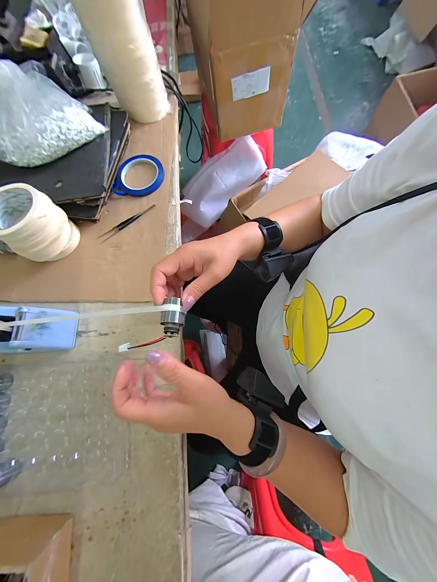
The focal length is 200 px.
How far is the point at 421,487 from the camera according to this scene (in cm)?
14.6

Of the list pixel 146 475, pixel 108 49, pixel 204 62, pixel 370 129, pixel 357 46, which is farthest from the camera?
pixel 357 46

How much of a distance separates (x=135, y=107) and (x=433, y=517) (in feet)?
2.380

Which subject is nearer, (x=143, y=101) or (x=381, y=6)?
(x=143, y=101)

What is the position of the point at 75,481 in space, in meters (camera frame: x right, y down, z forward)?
(-0.206, 0.275, 0.289)

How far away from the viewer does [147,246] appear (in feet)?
1.306

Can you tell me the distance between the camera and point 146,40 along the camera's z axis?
14.49 inches

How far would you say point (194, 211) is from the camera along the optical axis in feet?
3.144

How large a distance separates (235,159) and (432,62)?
1.573 metres

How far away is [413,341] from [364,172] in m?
0.200

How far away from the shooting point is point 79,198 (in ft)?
1.236

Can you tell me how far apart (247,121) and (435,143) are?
2.257 ft

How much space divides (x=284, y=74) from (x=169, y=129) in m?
0.435

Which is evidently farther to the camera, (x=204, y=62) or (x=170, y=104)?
(x=204, y=62)

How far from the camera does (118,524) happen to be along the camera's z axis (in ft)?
0.944

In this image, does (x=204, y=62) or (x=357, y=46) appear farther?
(x=357, y=46)

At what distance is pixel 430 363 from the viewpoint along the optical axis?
15.2 centimetres

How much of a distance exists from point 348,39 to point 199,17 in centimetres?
169.5

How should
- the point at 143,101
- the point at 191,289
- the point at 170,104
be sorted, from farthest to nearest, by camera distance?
the point at 170,104
the point at 143,101
the point at 191,289

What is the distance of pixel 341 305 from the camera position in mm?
216

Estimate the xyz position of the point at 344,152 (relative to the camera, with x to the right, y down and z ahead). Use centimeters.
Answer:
(50.2, -55.2, 79.9)

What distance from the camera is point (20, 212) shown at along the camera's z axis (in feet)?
1.188

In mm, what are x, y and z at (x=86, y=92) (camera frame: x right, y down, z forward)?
(-310, -465, 469)
